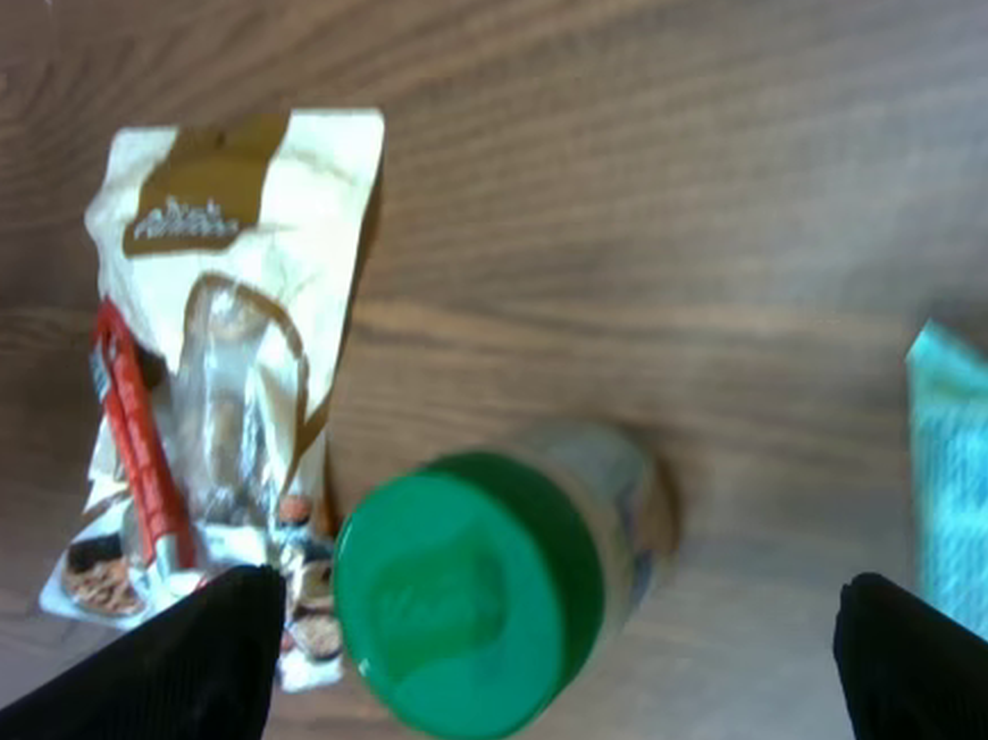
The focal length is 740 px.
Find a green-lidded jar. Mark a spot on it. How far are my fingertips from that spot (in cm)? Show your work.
Where the fingertips would meet: at (561, 607), depth ≈ 9.5 cm
Green-lidded jar: at (507, 548), depth ≈ 16.1 cm
Ahead = object depth - fingertip depth = 16.1 - 9.5 = 6.6 cm
Right of the fingertips ≈ -1.2 cm
Down from the fingertips ≈ 1.1 cm
Total distance = √(ahead² + right² + down²) = √(6.6² + (-1.2)² + 1.1²) = 6.8 cm
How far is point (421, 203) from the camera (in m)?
0.269
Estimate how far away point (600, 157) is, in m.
0.237
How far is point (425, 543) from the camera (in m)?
0.167
